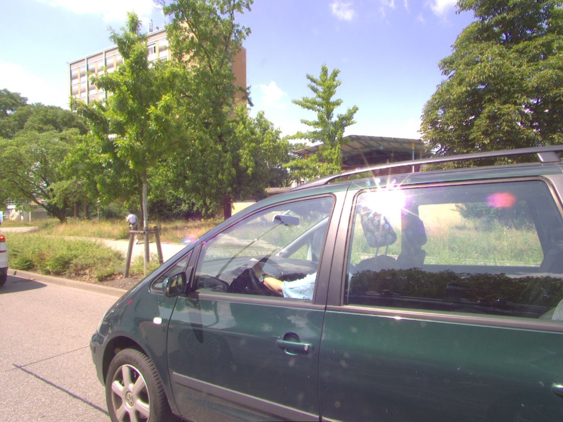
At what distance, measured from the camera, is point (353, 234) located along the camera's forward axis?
63.5 inches

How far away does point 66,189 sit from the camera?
26823mm

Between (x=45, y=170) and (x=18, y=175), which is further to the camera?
(x=18, y=175)

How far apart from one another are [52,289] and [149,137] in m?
3.87

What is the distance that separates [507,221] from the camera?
52.0 inches

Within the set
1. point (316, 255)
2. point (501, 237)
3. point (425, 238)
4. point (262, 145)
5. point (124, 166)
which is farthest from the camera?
point (262, 145)

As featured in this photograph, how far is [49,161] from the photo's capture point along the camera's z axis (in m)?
31.6

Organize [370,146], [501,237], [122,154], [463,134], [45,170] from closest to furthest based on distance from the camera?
[501,237], [122,154], [463,134], [45,170], [370,146]

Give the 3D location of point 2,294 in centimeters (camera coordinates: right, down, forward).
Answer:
(-572, 165, 731)

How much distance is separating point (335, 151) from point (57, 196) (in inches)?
859

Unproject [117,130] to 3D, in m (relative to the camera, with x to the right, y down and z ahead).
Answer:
(-3.36, -1.59, 7.27)

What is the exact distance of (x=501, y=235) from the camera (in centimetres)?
129

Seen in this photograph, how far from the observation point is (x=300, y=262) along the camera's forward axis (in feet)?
11.3

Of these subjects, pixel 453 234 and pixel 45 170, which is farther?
pixel 45 170

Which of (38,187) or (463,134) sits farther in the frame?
(38,187)

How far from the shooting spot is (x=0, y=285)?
812 cm

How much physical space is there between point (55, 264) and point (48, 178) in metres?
25.5

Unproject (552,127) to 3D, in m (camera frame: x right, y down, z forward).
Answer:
(9.73, -2.88, 12.08)

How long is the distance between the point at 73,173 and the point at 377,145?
38.5 m

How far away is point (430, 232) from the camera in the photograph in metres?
1.44

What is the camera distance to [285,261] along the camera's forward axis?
3.40 metres

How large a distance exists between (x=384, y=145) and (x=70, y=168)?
3777cm

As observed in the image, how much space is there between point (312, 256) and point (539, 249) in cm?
221
